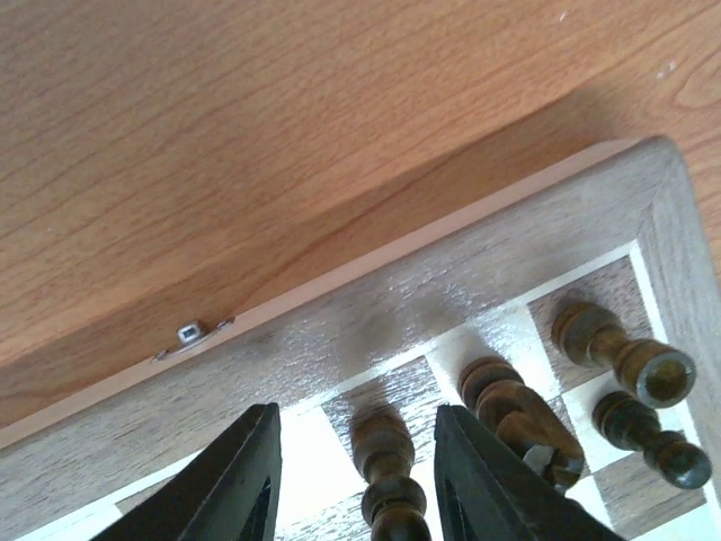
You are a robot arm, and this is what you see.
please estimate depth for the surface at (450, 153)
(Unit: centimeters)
13.1 cm

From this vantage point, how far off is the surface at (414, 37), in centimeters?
12.3 cm

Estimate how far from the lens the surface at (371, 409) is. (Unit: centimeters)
11.8 cm

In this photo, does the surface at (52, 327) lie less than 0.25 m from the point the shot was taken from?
Yes

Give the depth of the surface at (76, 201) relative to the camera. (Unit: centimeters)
12.2 cm

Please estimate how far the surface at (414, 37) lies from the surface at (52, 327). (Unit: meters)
0.134 m

